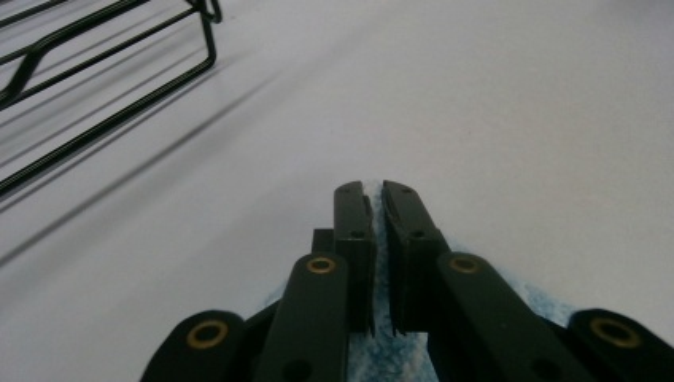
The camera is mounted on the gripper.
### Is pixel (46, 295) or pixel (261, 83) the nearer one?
Pixel (46, 295)

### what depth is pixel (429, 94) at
Approximately 17.8 centimeters

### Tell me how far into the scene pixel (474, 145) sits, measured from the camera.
Approximately 16.5 centimeters

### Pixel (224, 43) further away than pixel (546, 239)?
Yep

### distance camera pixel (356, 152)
Approximately 15.6 centimeters

